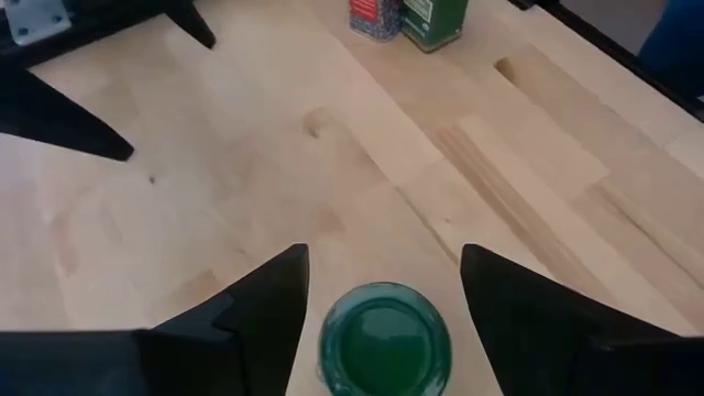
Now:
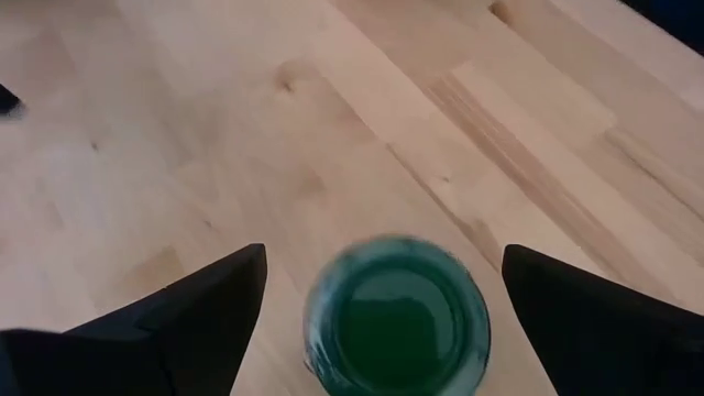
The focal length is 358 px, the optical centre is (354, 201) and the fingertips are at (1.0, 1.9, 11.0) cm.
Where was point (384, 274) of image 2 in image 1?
[376, 310]
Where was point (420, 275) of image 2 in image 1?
[402, 312]
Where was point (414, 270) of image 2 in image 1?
[398, 308]
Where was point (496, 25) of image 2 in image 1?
[501, 81]
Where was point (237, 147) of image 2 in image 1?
[268, 186]
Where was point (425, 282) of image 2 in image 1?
[405, 317]
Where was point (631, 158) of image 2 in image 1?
[619, 209]
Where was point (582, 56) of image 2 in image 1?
[578, 112]
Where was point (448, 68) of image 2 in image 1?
[455, 120]
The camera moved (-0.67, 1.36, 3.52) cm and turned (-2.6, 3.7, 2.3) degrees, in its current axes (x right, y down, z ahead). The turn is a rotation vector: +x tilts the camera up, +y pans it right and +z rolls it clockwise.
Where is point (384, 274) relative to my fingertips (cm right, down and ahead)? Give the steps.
Match in image 1: (376, 310)
Lens distortion: small
Without the rotation = (376, 310) rotated by (2.6, -3.7, -2.3) degrees = (357, 292)
Shift in x = 357 - 384 = -27 px
Pixels from centre = 357 - 354 = 3 px
Depth = (focal length * move right - pixels from centre * move ahead) / shift = (358 * (-0.67) - 3 * 3.52) / (-27) = (-239.86 - 10.56) / (-27) = -250.42 / (-27) = 9.3 cm
Right of the camera = (x - centre x) * depth / focal length = (384 - 354) * 9.3 / 358 = 0.8 cm
Down from the camera = (y - centre y) * depth / focal length = (274 - 201) * 9.3 / 358 = 1.9 cm
From the fingertips = (right, down, depth) - fingertips = (0.8, 1.9, 9.3) - (1.0, 1.9, 11.0) = (-0.2, 0.0, -1.7) cm
Between the fingers? yes
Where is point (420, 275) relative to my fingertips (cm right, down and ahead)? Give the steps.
Match in image 1: (402, 312)
Lens distortion: small
Without the rotation = (402, 312) rotated by (2.6, -3.7, -2.3) degrees = (382, 292)
Shift in x = 382 - 420 = -38 px
Pixels from centre = 382 - 354 = 28 px
Depth = (focal length * move right - pixels from centre * move ahead) / shift = (358 * (-0.67) - 28 * 3.52) / (-38) = (-239.86 - 98.56) / (-38) = -338.42 / (-38) = 8.9 cm
Right of the camera = (x - centre x) * depth / focal length = (420 - 354) * 8.9 / 358 = 1.6 cm
Down from the camera = (y - centre y) * depth / focal length = (275 - 201) * 8.9 / 358 = 1.8 cm
From the fingertips = (right, down, depth) - fingertips = (1.6, 1.8, 8.9) - (1.0, 1.9, 11.0) = (0.6, -0.1, -2.1) cm
Between the fingers? yes
